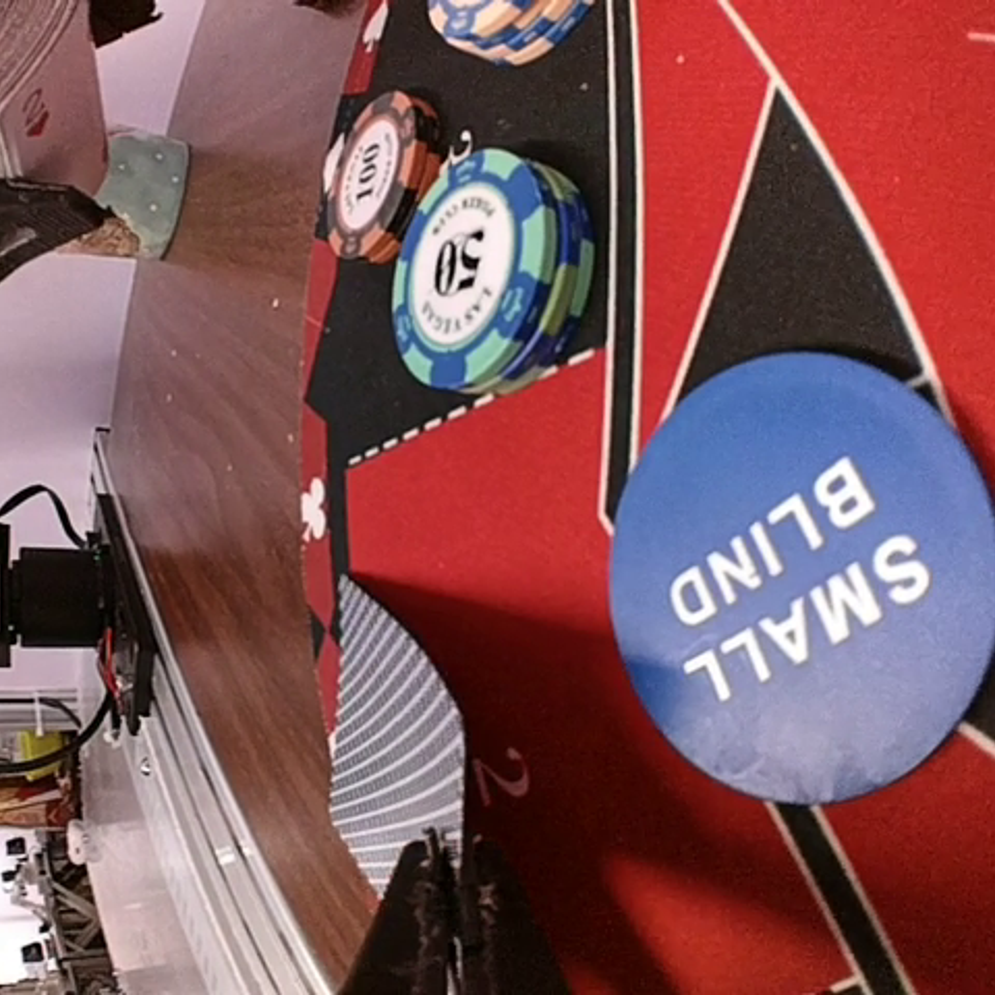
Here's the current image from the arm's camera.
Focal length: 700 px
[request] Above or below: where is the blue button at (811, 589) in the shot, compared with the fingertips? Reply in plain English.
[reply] In the shot, the blue button at (811, 589) is above the fingertips.
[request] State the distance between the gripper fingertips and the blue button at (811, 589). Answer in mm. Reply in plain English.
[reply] Distance from the fingertips to the blue button at (811, 589): 64 mm.
